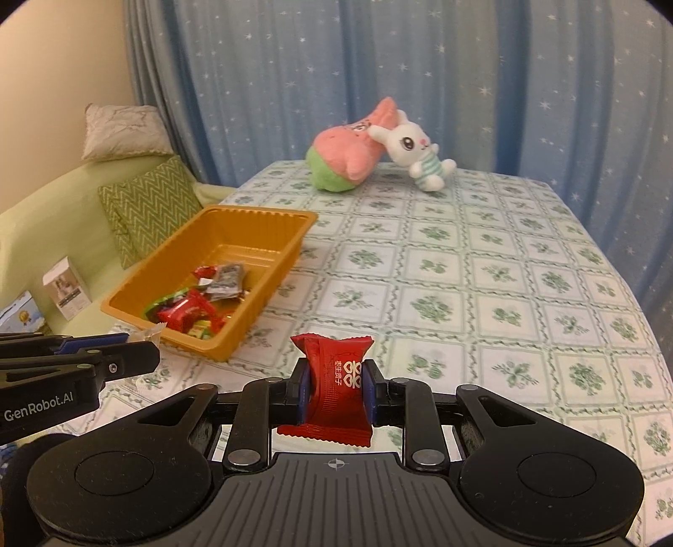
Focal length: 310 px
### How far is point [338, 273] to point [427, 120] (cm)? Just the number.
65.8

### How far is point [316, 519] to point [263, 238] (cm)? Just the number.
48.8

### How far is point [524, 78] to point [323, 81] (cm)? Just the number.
62.5

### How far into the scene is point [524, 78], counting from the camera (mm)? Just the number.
594

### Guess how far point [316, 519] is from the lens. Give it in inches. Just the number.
1.6

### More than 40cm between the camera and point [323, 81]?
Yes.

